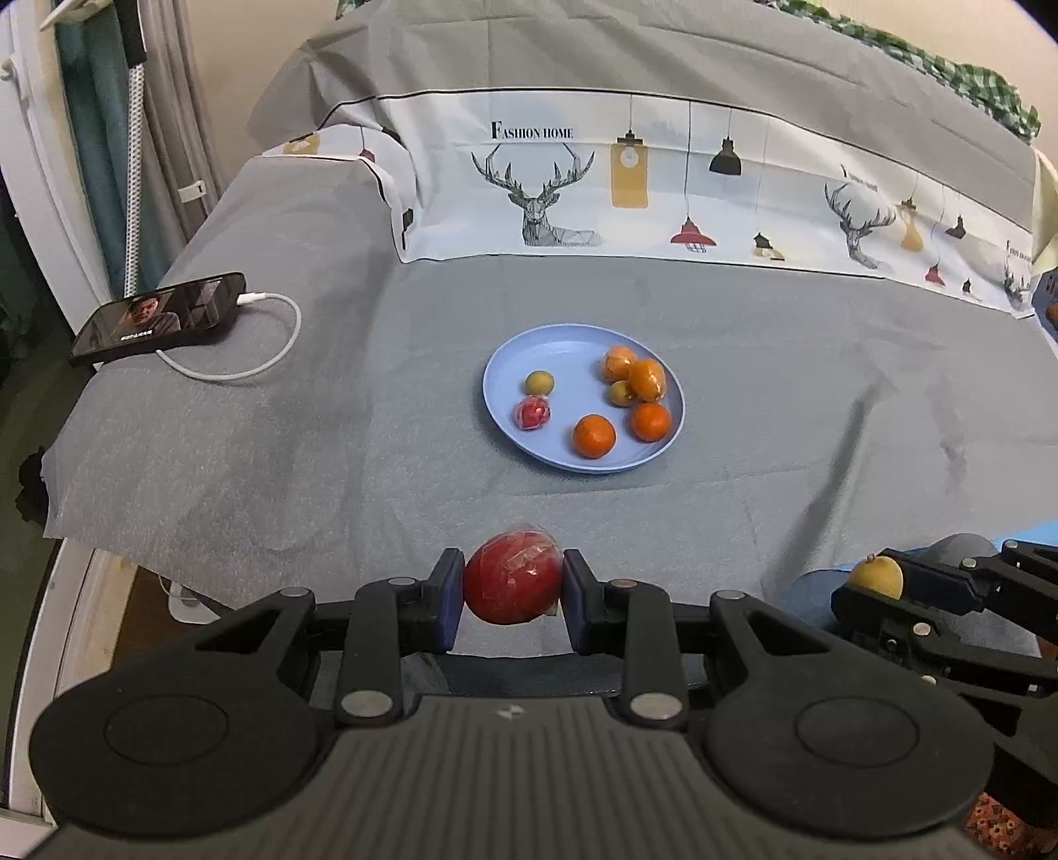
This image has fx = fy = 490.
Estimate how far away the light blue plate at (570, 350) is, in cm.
50.0
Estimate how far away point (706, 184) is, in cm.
71.3
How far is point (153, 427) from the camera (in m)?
0.258
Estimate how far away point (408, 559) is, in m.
0.379
